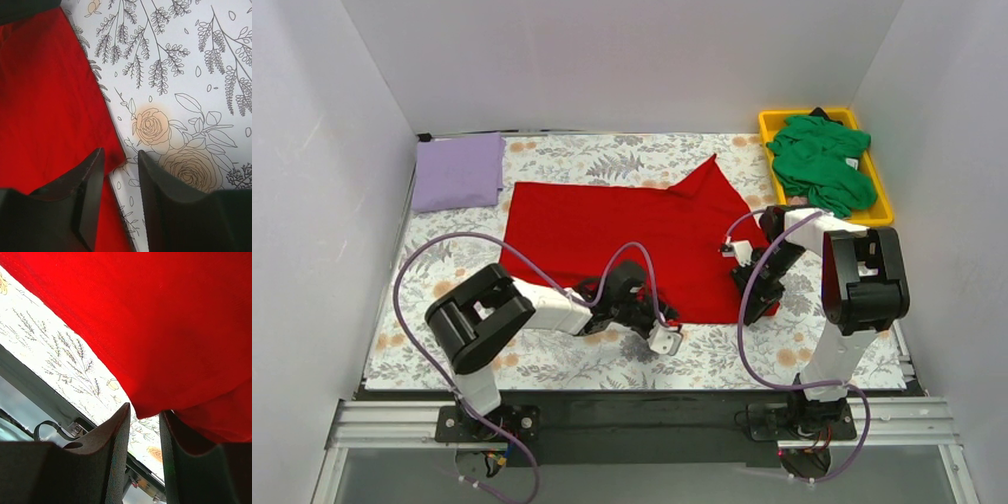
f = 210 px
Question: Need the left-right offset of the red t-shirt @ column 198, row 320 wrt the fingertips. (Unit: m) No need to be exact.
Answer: right by 0.02

